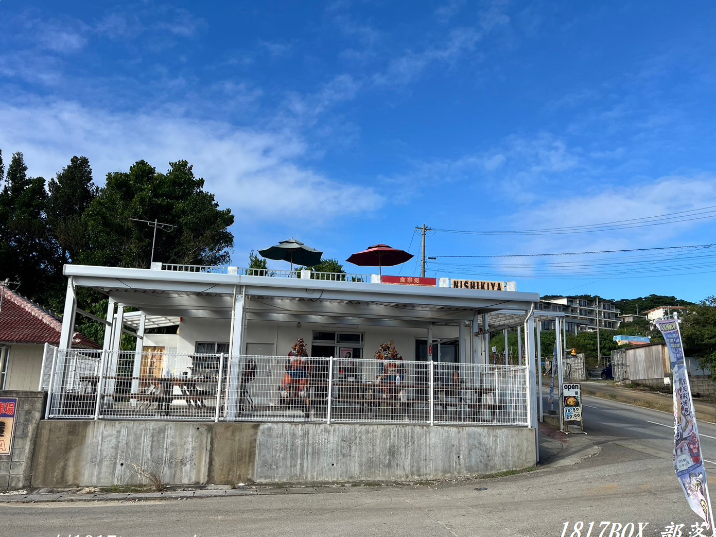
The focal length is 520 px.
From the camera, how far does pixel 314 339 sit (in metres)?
15.7

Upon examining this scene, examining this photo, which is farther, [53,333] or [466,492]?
[53,333]

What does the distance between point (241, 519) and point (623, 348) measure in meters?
35.0

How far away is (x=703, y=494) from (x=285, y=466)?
661cm

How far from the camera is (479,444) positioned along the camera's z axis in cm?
1022

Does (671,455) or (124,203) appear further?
(124,203)

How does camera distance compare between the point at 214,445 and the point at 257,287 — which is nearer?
the point at 214,445

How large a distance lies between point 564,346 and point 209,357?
1648 inches

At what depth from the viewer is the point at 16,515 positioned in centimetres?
740

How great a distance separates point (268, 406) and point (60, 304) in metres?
21.6

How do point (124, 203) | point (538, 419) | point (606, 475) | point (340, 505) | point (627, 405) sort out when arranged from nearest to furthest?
point (340, 505)
point (606, 475)
point (538, 419)
point (627, 405)
point (124, 203)

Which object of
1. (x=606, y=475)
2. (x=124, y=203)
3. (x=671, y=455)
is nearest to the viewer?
(x=606, y=475)

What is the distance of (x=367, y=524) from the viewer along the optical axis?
6785 millimetres

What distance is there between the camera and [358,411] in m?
10.1

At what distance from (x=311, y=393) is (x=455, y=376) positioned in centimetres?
289

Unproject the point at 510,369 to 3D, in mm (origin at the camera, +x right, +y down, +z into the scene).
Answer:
(3186, 2107, 10872)

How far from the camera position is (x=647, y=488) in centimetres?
847

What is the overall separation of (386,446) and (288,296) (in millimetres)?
4000

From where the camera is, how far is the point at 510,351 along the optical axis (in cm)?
4338

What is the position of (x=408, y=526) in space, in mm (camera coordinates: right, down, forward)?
(656, 3331, 6695)

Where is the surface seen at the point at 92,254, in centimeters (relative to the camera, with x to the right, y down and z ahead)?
(-1332, -68, 2620)

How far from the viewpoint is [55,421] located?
9.38 meters

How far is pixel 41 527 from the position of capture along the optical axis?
6660 millimetres
